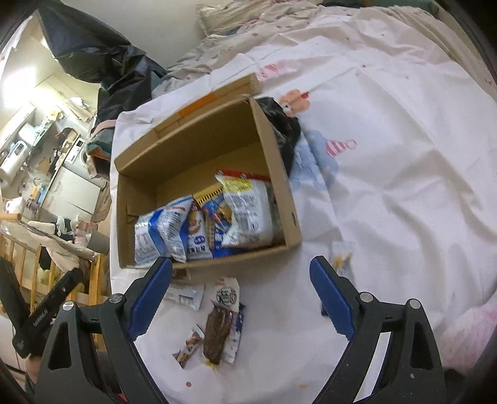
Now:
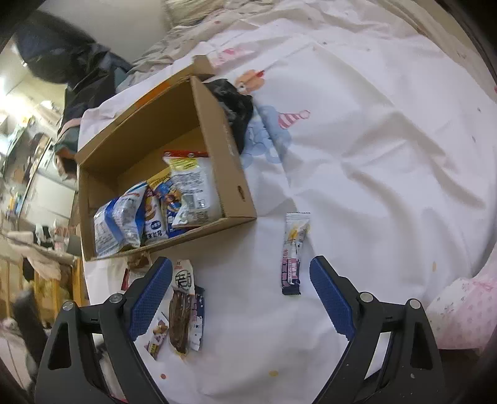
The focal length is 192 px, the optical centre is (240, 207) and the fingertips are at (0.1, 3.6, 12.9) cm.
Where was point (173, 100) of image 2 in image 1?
[226, 117]
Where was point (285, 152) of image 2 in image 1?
[333, 181]
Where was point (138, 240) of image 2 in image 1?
[183, 255]
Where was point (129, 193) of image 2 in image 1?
[174, 206]
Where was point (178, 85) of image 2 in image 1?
[237, 105]
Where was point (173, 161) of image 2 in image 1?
[226, 181]
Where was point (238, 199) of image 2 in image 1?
[292, 226]
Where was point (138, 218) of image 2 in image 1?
[182, 232]
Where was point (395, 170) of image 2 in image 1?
[430, 206]
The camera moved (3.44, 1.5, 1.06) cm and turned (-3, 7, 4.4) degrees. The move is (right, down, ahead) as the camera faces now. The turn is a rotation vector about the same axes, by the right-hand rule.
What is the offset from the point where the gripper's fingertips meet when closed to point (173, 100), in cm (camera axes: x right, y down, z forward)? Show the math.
Same point in image 1: (226, 117)
Lens distortion: too large to triangulate
Depth ≈ 21.8 cm
Right of the camera ≈ -9.1 cm
Down from the camera ≈ -14.4 cm
Offset = (right, down, depth) - fingertips = (-9.1, -14.4, 21.8) - (0.1, 3.6, 12.9) = (-9.2, -18.0, 8.9) cm
Between the fingers? no
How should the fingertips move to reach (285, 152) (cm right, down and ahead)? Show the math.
Same point in image 1: (333, 181)
Lens distortion: too large to triangulate
Depth ≈ 24.9 cm
Right of the camera ≈ 6.2 cm
Down from the camera ≈ -7.5 cm
Offset = (right, down, depth) - fingertips = (6.2, -7.5, 24.9) - (0.1, 3.6, 12.9) = (6.1, -11.1, 12.0) cm
Between the fingers? no
